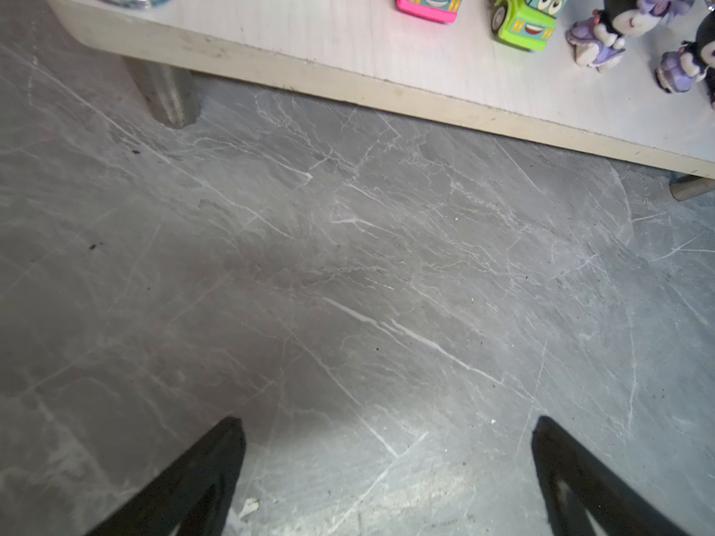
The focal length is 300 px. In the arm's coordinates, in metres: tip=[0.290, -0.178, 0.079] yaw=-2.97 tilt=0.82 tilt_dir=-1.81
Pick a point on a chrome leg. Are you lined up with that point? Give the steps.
Chrome leg: pixel (165, 82)
Spot straight below the gripper: (339, 402)
Gap right in the picture ≈ -0.087 m
Gap up in the picture ≈ 0.126 m
Picture right, in the arm's axes = (cos(yaw), sin(yaw)) = (cos(-2.97), sin(-2.97)) = (-0.985, -0.171)
Picture up, in the arm's axes = (-sin(yaw), cos(yaw)) = (0.171, -0.985)
Move = gap right × picture right + gap up × picture up = -0.087 × (-0.985, -0.171) + 0.126 × (0.171, -0.985) = (0.107, -0.109) m
Target = tip + move = (0.290, -0.178) + (0.107, -0.109) = (0.397, -0.287) m
Distance to move = √(0.107² + (-0.109)²) = 0.153 m
Lined up (within 0.02 m)? 0.153 ≥ 0.02, so no
